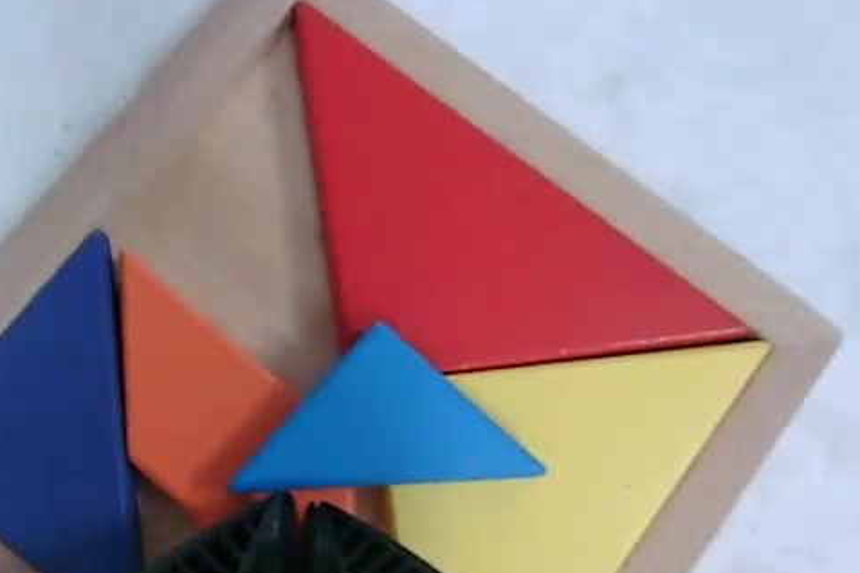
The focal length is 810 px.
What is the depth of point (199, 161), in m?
0.142
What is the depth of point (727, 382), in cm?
14.0
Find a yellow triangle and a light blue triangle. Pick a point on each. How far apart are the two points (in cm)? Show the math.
Yellow triangle: at (586, 471), depth ≈ 13.5 cm
Light blue triangle: at (386, 433), depth ≈ 12.9 cm
Offset across the image ≈ 3.4 cm
Depth offset = 13.5 − 12.9 = 0.6 cm
Total distance = √(offset across the image² + depth offset²) = √(3.4² + 0.6²) = 3.5 cm
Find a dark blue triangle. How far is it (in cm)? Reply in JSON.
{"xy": [33, 427], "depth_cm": 12.8}
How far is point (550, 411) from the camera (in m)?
0.136
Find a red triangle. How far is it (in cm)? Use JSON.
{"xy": [458, 217], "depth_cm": 14.0}
